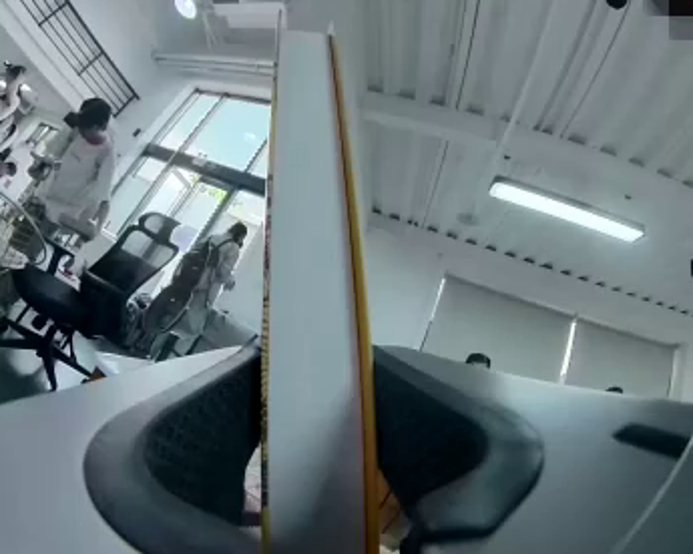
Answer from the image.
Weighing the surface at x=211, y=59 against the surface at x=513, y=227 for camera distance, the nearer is the surface at x=513, y=227.
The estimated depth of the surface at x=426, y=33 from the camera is 1.6 m.
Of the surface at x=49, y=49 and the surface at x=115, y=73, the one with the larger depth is the surface at x=115, y=73.
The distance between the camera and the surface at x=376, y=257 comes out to 4.1 m.
